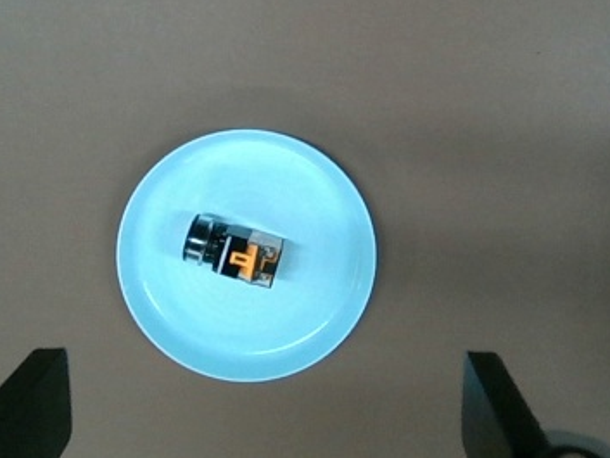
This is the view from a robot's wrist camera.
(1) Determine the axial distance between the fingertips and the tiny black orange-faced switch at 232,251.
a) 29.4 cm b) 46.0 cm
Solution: a)
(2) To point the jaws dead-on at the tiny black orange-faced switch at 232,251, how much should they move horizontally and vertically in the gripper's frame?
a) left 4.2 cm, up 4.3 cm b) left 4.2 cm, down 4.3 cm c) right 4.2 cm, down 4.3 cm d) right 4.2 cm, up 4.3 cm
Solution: b)
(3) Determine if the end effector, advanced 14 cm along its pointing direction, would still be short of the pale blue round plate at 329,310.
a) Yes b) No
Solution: a)
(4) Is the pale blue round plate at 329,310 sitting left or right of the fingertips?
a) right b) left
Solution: a)
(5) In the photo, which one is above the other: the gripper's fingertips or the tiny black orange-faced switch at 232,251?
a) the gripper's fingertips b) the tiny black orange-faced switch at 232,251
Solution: b)
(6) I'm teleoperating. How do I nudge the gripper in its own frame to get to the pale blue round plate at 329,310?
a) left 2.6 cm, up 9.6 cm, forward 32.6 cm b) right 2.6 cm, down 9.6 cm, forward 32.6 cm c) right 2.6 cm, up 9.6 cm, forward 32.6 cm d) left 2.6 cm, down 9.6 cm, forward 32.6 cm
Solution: b)
